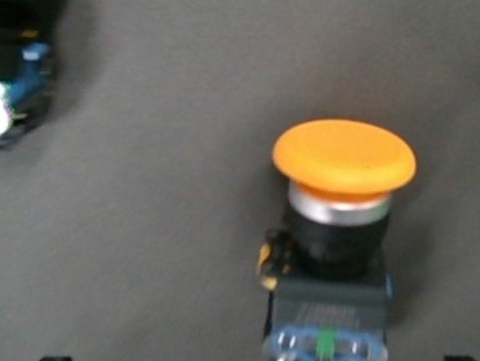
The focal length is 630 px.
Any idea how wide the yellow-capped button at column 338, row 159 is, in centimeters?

Just about 3.8 centimeters.

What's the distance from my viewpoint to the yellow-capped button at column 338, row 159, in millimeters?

The camera is 163 millimeters from the yellow-capped button at column 338, row 159.

